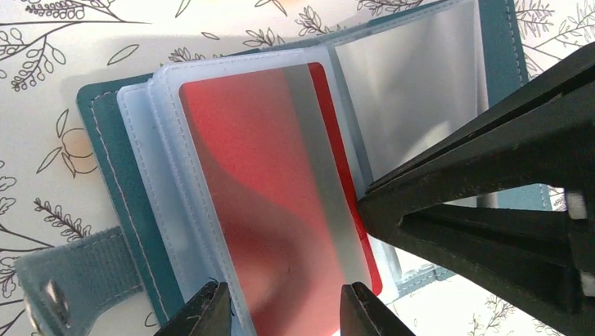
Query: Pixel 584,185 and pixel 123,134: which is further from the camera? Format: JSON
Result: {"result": "pixel 123,134"}
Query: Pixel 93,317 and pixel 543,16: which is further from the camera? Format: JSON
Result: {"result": "pixel 543,16"}
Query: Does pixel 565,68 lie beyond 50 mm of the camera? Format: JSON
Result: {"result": true}
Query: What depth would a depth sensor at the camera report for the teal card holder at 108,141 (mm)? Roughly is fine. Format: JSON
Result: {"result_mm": 99}
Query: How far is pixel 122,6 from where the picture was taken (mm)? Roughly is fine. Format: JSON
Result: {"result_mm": 106}
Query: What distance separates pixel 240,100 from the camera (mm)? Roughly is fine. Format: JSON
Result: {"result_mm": 99}
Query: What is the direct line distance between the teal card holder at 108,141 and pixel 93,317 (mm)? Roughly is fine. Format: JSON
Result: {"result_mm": 49}
